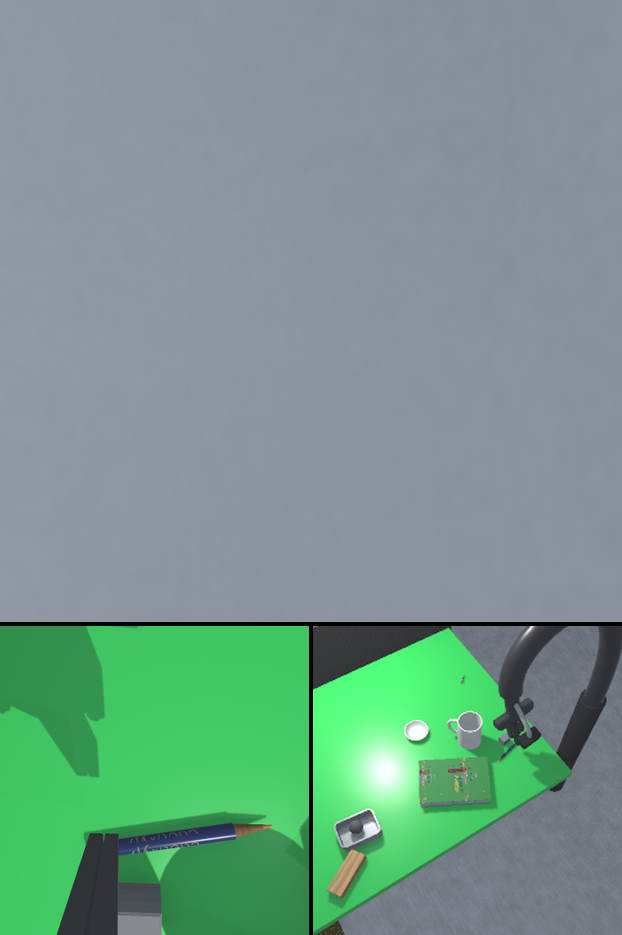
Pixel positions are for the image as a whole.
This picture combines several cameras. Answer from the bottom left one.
Operator: Check: the cube at (140, 921) nearer than 11 inches to camera?
A: Yes
B: No
Robot: A
Operator: Report the depth value at the pen at (186, 838).
A: 18.6 inches
B: 2.9 inches
C: 5.4 inches
D: 10.0 inches
Robot: C
Operator: which is nearer, the spot at pixel (230, 722) or the spot at pixel (219, 932)
A: the spot at pixel (230, 722)
B: the spot at pixel (219, 932)
Robot: A
Operator: For this image, determine the depth of the spot at pixel (234, 665).
A: 1.8 inches
B: 1.1 inches
C: 3.1 inches
D: 5.1 inches
Robot: D
Operator: Camera distance of the spot at pixel (126, 689)?
A: 10.6 inches
B: 5.2 inches
C: 45.2 inches
D: 21.9 inches
Robot: B
Operator: Determine whether the spot at pixel (140, 654) or the spot at pixel (260, 885) is closer to the camera.
A: the spot at pixel (260, 885)
B: the spot at pixel (140, 654)
Robot: B
Operator: The spot at pixel (149, 831) is less than 4 inches from camera, true?
A: Yes
B: No
Robot: B
